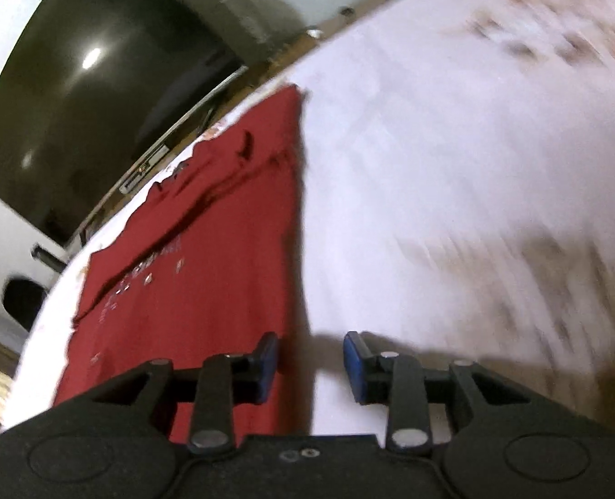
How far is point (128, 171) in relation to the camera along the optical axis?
3.539ft

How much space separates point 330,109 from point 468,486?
34.7 cm

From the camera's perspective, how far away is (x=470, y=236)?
156 millimetres

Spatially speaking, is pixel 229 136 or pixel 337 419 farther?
pixel 229 136

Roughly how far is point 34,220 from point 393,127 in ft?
5.135

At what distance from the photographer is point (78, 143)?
3.163 ft

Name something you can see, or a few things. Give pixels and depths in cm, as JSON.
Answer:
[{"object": "television screen", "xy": [92, 55], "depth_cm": 76.6}, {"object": "bedsheet", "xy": [480, 180], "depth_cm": 16.9}]

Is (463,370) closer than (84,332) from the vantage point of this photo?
Yes

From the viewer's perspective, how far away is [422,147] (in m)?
0.216

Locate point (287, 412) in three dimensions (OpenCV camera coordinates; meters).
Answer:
(-0.010, 0.082, 0.159)

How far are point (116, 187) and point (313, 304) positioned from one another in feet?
3.916

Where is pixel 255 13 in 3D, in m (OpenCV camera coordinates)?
(-0.171, -0.755, 0.887)

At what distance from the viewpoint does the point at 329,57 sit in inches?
16.86

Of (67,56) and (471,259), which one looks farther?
(67,56)

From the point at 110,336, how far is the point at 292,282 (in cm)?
24.1

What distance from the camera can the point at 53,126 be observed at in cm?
89.5

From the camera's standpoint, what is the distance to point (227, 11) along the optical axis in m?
0.842

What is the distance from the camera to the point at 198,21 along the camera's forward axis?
30.11 inches
